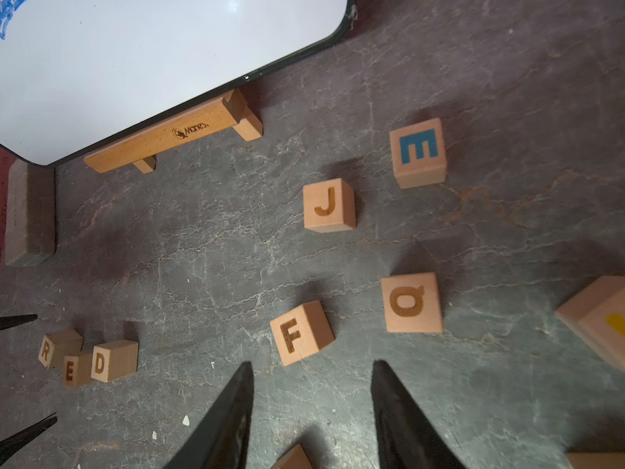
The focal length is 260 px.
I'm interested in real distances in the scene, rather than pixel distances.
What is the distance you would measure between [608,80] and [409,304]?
6.25 inches

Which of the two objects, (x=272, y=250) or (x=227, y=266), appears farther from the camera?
(x=227, y=266)

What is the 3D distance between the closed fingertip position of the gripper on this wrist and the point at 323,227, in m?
0.103

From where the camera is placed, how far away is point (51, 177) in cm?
41.7

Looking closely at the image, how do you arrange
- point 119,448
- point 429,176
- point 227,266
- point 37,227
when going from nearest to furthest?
point 429,176, point 227,266, point 119,448, point 37,227

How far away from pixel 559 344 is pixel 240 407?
0.549 ft

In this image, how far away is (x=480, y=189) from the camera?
16.6 centimetres

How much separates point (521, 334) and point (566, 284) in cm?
3.5

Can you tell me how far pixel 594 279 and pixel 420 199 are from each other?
96 mm

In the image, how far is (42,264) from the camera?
40.8 cm

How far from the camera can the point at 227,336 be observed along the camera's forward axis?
0.784ft

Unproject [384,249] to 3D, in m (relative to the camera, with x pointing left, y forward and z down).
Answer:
(-0.051, 0.188, 0.010)

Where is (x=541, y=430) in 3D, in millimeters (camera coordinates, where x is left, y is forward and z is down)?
(-122, 143, 98)

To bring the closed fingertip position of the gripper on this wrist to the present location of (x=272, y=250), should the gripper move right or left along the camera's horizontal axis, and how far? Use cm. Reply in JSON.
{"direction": "left", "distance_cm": 3.4}

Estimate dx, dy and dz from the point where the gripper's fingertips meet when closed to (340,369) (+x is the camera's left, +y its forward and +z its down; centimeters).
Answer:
(-2.0, 9.6, 4.2)

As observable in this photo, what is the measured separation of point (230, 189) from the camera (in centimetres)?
25.6

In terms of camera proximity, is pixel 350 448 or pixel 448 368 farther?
pixel 350 448

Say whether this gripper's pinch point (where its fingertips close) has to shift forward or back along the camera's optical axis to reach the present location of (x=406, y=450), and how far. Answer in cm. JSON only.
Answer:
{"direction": "back", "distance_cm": 3.1}

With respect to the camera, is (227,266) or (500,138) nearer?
(500,138)

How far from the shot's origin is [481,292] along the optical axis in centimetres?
16.0

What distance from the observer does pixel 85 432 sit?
1.030 feet

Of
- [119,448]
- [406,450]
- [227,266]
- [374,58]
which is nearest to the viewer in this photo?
[406,450]

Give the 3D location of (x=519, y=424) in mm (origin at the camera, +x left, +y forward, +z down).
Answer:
(-113, 147, 97)

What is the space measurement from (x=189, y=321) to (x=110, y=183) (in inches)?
8.93

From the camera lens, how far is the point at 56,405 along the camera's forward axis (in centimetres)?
34.8

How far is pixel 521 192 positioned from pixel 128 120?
1.039 feet

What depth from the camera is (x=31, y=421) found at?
37.0cm
